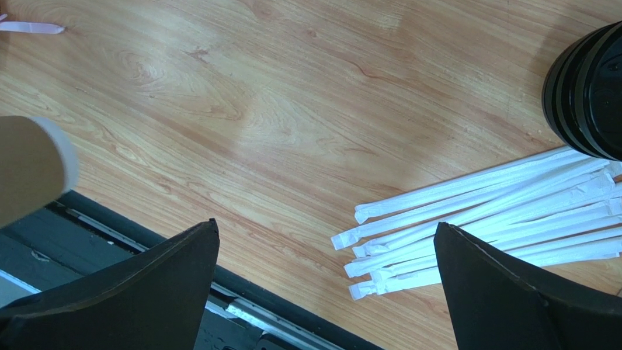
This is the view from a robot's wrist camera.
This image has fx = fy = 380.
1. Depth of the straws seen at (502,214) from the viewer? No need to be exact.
It's about 0.32 meters away.
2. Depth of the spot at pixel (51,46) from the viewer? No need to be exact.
It's about 0.40 meters away.
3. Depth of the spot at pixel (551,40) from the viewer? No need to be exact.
It's about 0.29 meters away.
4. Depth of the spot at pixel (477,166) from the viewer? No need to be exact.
It's about 0.32 meters away.
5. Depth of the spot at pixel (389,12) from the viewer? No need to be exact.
It's about 0.31 meters away.
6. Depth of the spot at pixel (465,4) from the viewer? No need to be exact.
It's about 0.30 meters away.
